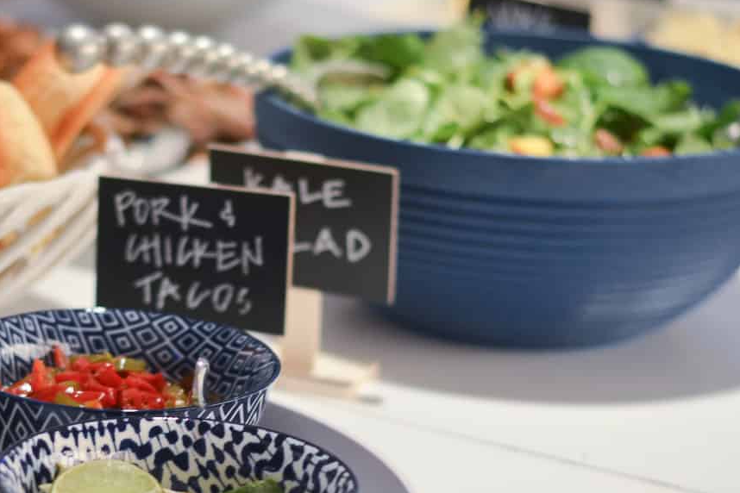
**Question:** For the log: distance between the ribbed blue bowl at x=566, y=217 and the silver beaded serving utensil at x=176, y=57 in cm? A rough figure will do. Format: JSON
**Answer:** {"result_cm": 23}

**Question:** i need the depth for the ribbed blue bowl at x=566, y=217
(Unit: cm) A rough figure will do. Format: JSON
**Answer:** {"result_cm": 118}

